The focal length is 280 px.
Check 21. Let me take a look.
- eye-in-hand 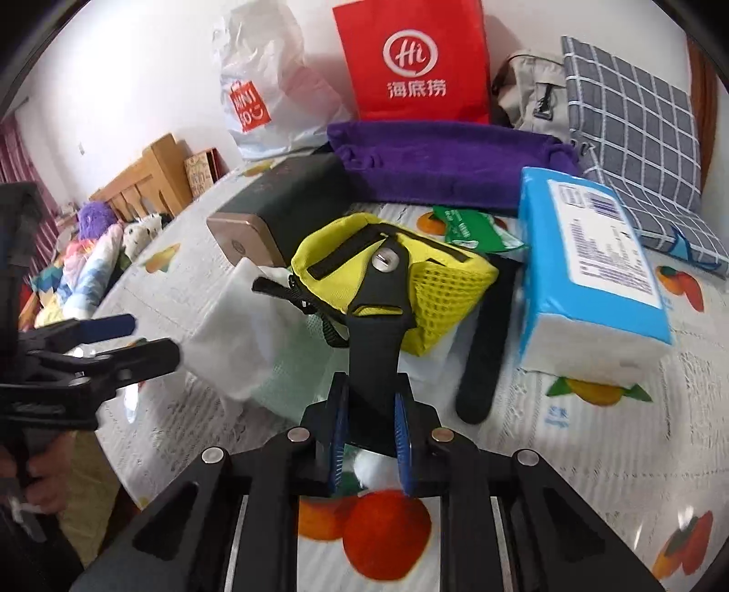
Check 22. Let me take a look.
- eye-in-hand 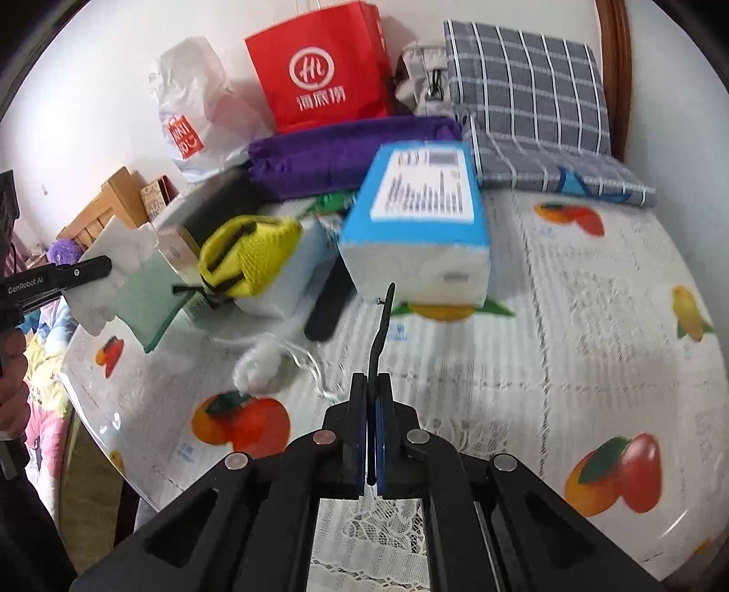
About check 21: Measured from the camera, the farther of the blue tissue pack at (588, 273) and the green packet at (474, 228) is the green packet.
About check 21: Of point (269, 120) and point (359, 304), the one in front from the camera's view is point (359, 304).
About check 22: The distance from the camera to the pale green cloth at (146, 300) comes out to 17.6 centimetres.
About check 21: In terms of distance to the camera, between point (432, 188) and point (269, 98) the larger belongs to point (269, 98).
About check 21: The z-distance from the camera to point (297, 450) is 7.0 centimetres.
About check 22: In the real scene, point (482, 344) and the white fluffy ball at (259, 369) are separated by 13.9 centimetres, point to point.
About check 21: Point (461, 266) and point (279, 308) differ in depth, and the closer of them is point (461, 266).
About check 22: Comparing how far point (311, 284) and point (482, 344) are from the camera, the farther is point (311, 284).
